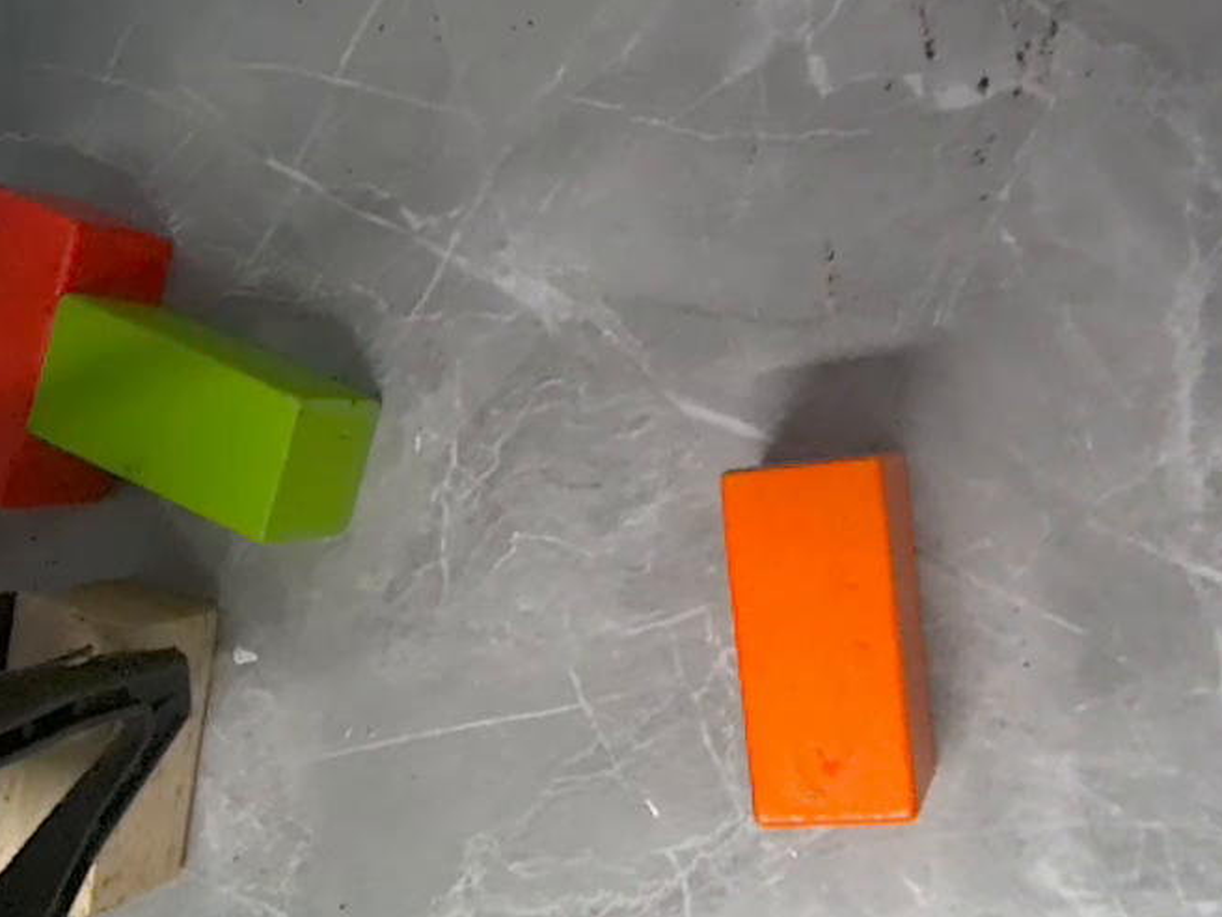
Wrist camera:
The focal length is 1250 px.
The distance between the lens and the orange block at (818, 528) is nine inches.
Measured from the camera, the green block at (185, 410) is ten inches away.
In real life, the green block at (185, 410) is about three inches long.
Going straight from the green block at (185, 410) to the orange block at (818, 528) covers five inches.
